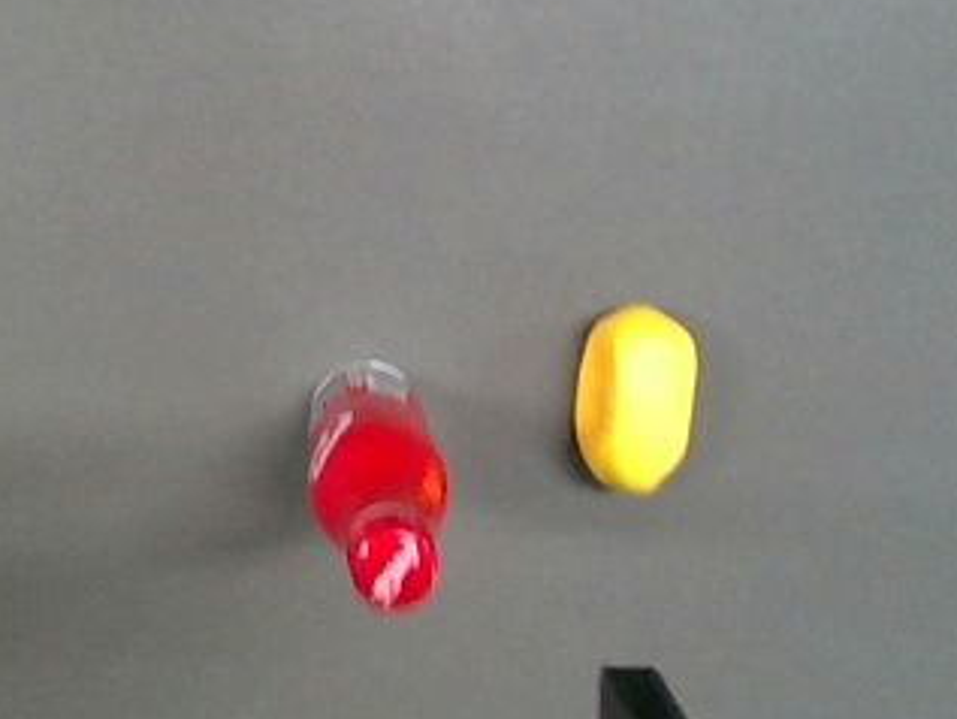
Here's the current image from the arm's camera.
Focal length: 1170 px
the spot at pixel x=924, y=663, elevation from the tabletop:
0.0 centimeters
